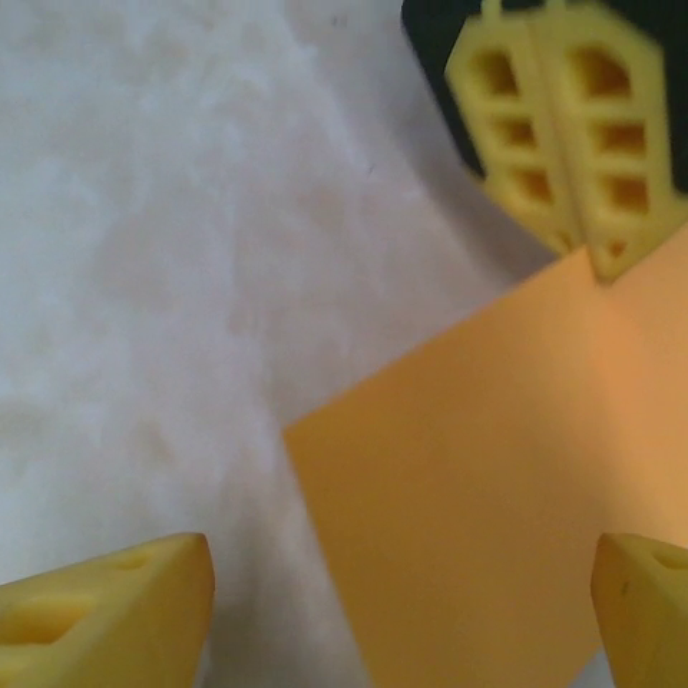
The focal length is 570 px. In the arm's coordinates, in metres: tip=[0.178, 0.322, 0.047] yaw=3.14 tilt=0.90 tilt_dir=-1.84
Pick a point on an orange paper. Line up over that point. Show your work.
Orange paper: pixel (588, 409)
Where the gripper would land: (405, 563)
Gap right in the picture: about 0.041 m
Gap up in the picture: about 0.031 m
Picture right, in the arm's axes = (cos(yaw), sin(yaw)) = (cos(3.14), sin(3.14)) = (-1.000, 0.002)
Picture up, in the arm's axes = (-sin(yaw), cos(yaw)) = (-0.002, -1.000)
Move = gap right * picture right + gap up * picture up = 0.041 * (-1.000, 0.002) + 0.031 * (-0.002, -1.000) = (-0.041, -0.031) m
New position = tip + move = (0.178, 0.322) + (-0.041, -0.031) = (0.137, 0.291) m
Length of the move = sqrt((-0.041)^2 + (-0.031)^2) = 0.051 m
Already lined up (within 0.02 m)? 0.051 >= 0.02, so no
